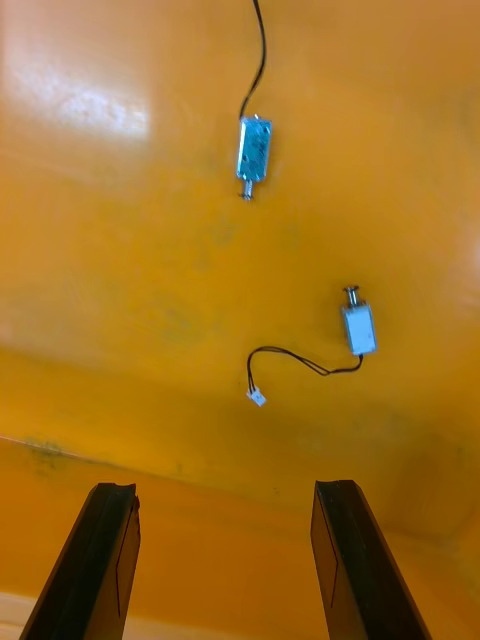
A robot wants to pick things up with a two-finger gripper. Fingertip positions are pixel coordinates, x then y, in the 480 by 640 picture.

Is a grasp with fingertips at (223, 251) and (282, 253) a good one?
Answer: No

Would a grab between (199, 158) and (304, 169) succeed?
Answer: Yes

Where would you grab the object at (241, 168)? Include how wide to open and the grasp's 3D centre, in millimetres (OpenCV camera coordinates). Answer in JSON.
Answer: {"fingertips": [[210, 159], [294, 163]], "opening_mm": 32, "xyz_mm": [8, -56, 149]}

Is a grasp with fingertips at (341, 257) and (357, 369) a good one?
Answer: Yes

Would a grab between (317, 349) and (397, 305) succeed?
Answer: Yes

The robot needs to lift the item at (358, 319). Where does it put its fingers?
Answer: [[314, 324], [391, 307]]

